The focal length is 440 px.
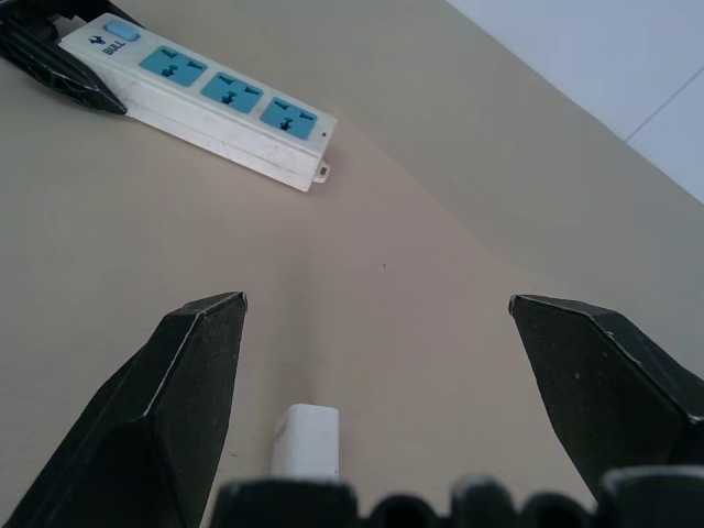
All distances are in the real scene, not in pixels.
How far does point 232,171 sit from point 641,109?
517 millimetres

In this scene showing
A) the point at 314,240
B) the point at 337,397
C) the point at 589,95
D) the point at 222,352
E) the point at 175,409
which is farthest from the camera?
the point at 589,95

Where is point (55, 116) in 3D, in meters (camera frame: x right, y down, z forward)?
(-0.183, -0.093, 0.270)

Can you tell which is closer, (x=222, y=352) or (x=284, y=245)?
(x=222, y=352)

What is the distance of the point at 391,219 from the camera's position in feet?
1.104

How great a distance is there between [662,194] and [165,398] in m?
0.687

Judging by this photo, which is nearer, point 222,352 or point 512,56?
point 222,352

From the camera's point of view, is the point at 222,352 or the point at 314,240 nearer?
the point at 222,352

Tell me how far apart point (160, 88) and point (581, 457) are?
28.5cm

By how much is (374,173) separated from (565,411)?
29.9 cm

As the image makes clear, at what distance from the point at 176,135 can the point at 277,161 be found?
0.070 m

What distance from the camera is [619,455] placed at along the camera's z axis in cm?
6.7

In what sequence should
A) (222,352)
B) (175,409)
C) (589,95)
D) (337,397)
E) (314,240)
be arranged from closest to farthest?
1. (175,409)
2. (222,352)
3. (337,397)
4. (314,240)
5. (589,95)

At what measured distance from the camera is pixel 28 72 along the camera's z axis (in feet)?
0.858

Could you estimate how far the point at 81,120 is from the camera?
0.905 ft

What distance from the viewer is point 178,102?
0.271m

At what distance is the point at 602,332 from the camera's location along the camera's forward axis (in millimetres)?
70

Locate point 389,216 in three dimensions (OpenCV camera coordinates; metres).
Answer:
(0.034, -0.037, 0.338)

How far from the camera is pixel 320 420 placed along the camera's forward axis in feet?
0.674

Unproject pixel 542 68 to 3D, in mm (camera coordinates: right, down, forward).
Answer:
(262, -260, 575)

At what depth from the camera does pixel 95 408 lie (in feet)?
0.194

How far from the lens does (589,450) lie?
0.242 ft

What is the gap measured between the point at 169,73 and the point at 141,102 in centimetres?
2.6
